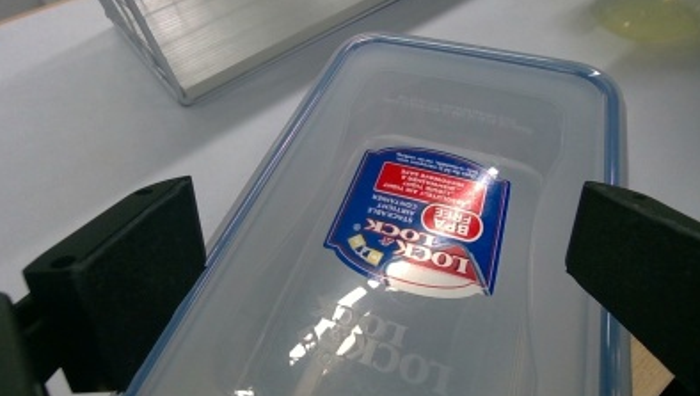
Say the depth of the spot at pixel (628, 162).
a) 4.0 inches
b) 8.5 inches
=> b) 8.5 inches
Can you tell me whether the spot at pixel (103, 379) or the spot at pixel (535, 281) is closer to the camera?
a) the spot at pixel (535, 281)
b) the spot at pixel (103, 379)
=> b) the spot at pixel (103, 379)
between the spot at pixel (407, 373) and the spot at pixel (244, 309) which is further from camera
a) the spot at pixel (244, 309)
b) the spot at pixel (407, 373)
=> a) the spot at pixel (244, 309)
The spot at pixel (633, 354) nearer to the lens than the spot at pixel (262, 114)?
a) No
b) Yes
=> b) Yes
